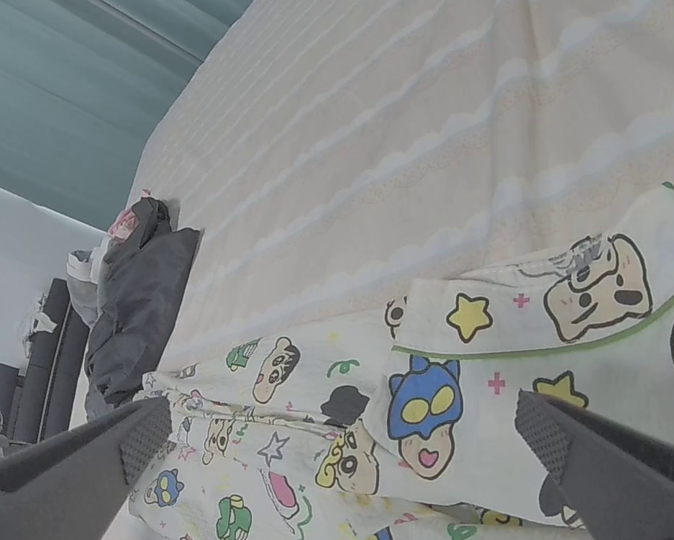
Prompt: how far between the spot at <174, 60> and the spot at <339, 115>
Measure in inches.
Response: Approximately 59.8 in.

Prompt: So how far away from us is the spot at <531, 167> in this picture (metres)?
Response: Maybe 0.183 m.

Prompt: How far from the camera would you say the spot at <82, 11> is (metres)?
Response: Looks like 1.146 m.

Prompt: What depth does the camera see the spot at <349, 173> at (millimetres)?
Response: 310 mm from the camera.

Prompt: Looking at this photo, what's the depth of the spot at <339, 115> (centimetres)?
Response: 35.2 cm, roughly.

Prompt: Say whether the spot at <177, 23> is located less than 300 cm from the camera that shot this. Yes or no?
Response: yes

